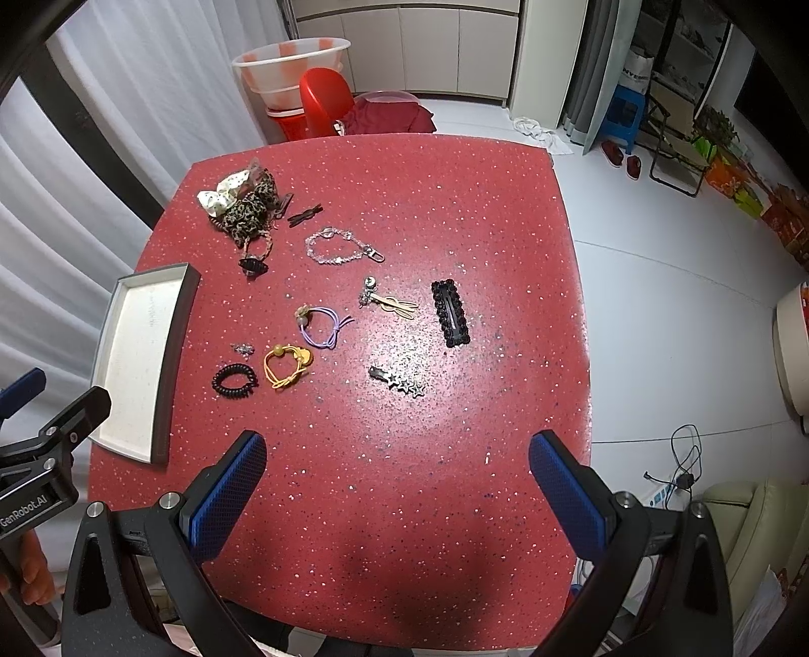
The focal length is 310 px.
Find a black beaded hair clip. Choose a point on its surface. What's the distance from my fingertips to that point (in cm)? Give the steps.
Where the fingertips would meet: at (398, 429), depth ~ 12.9 cm
Black beaded hair clip: at (445, 293), depth ~ 34.8 cm
Forward = object depth - fingertip depth = 34.8 - 12.9 = 21.9 cm
Right of the fingertips ~ 5.5 cm
Down from the fingertips ~ -9.4 cm
Straight-line distance = sqrt(forward**2 + right**2 + down**2) = sqrt(21.9**2 + 5.5**2 + (-9.4)**2) = 24.5 cm
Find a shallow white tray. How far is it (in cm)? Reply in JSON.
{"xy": [136, 363], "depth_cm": 35.5}
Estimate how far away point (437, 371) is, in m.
0.324
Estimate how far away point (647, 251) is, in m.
0.983
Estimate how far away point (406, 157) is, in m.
0.439
